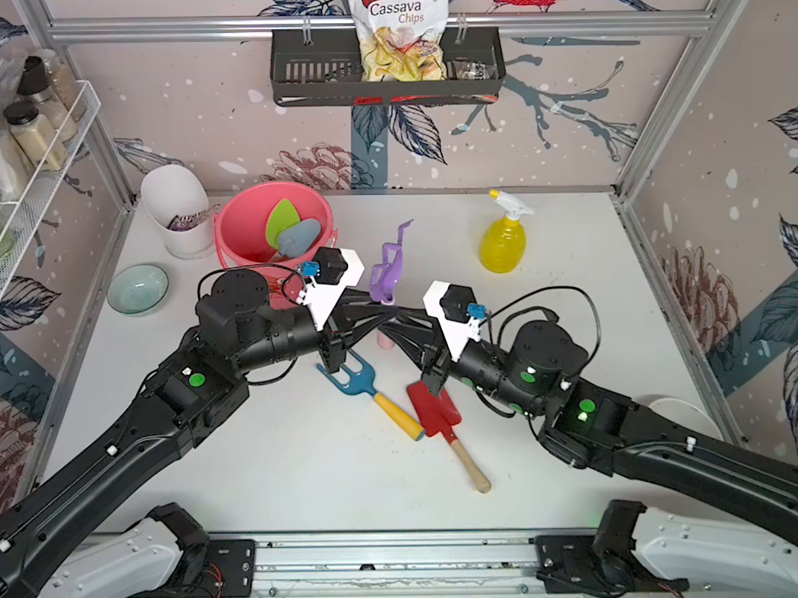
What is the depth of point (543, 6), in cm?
96.9
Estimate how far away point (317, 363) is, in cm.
94.2
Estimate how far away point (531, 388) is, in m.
0.54
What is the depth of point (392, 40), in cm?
86.4
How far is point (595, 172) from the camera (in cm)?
123.9
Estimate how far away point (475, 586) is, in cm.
73.8
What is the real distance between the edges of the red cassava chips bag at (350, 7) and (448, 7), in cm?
15.8
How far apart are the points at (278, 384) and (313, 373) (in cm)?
30.9
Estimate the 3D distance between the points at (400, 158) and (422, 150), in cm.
5.5
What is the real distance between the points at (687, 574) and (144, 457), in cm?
60.8
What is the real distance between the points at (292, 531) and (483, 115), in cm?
89.0
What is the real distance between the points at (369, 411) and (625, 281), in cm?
60.2
